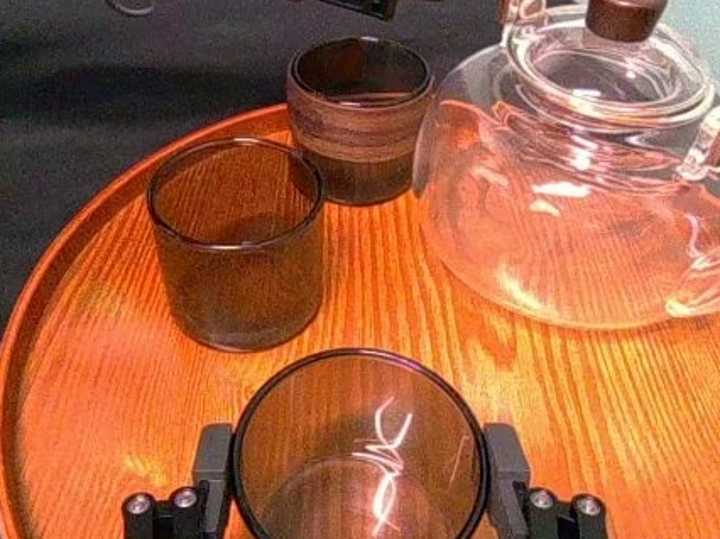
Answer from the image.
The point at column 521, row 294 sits 11 in from the camera.
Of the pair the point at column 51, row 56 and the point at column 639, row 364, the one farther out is the point at column 51, row 56.
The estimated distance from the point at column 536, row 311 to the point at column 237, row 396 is 5 in.
